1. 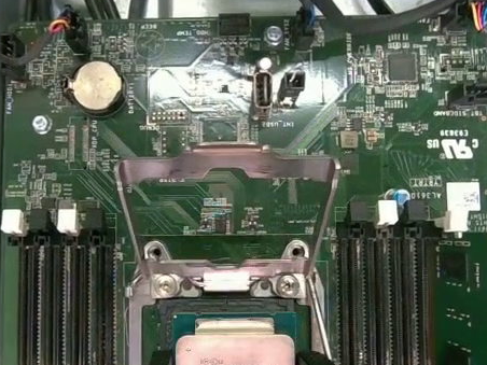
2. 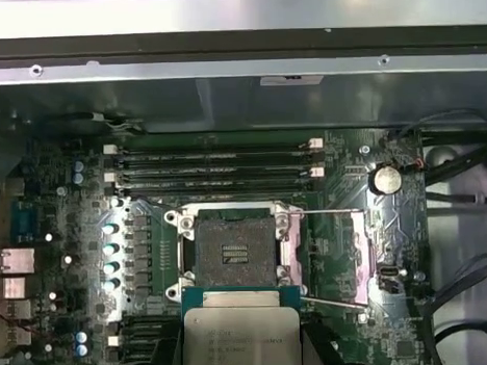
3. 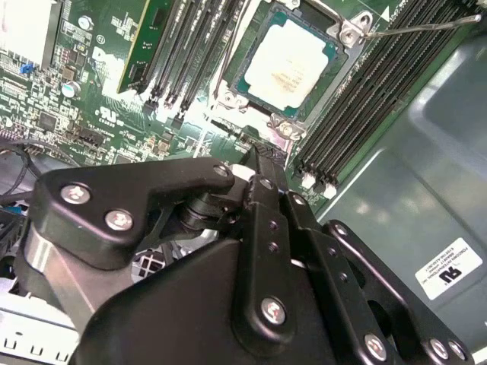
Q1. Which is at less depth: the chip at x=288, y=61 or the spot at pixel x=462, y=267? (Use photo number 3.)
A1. spot at pixel x=462, y=267

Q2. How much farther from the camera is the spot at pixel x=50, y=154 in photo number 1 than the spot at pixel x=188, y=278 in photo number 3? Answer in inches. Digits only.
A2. 3.9

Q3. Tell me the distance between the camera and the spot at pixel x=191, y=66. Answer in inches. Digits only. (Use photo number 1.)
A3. 6.9

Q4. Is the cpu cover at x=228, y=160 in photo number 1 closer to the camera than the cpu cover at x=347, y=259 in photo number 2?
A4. Yes

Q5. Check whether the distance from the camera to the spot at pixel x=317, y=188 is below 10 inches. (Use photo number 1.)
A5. Yes

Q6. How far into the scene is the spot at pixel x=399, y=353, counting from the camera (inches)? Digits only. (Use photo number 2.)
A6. 12.0

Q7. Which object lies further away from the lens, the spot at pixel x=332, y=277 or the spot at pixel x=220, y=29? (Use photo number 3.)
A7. spot at pixel x=220, y=29

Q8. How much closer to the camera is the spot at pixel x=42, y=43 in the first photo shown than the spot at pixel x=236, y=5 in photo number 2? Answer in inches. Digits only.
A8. 7.5

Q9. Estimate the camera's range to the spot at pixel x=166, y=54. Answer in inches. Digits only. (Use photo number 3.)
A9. 7.5

